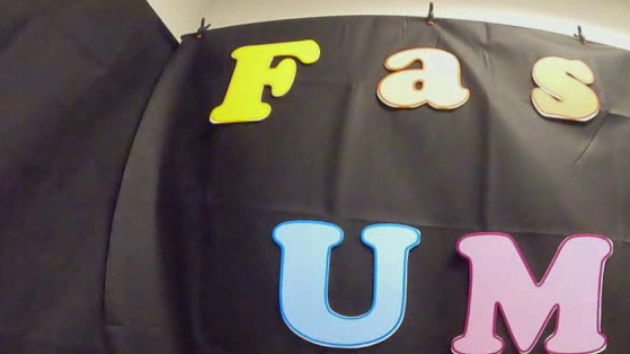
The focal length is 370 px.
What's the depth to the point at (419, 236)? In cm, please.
72.9 centimetres
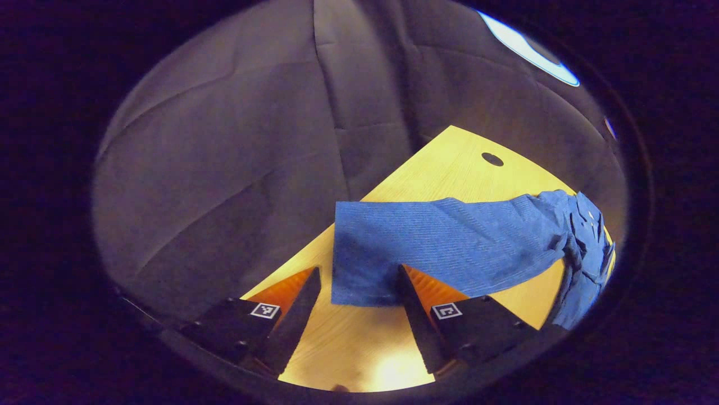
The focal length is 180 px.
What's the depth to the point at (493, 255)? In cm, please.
16.1 centimetres
